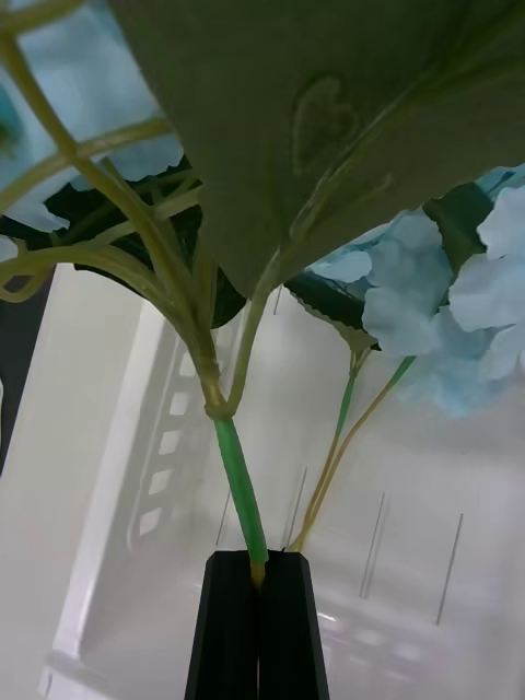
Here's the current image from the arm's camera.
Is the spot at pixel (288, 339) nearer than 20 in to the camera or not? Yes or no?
yes

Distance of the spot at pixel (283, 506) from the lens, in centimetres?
around 31.2 cm

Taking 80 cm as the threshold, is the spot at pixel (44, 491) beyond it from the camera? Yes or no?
no

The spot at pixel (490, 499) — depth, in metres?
around 0.282 m

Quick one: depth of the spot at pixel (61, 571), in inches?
around 13.8 in

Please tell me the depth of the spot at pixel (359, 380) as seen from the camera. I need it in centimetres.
around 31.0 cm

